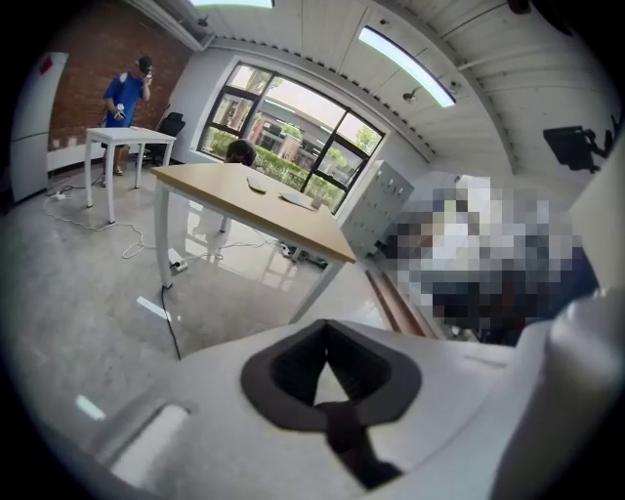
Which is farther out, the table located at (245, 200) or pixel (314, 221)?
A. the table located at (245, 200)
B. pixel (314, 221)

B.

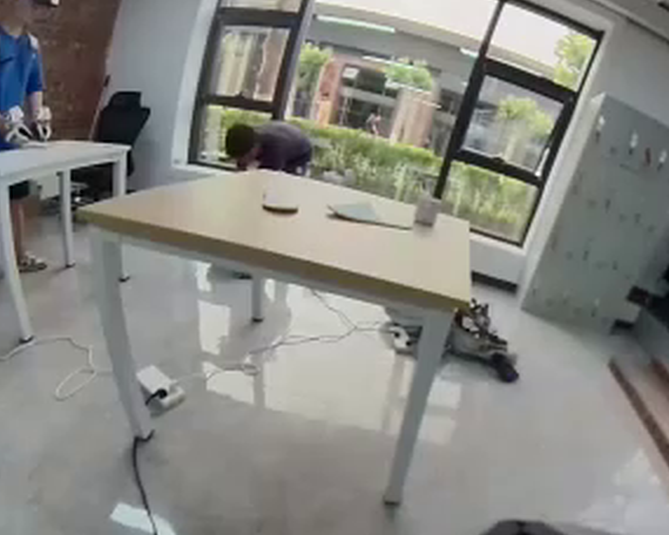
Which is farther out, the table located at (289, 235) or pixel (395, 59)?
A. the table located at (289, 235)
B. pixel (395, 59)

B.

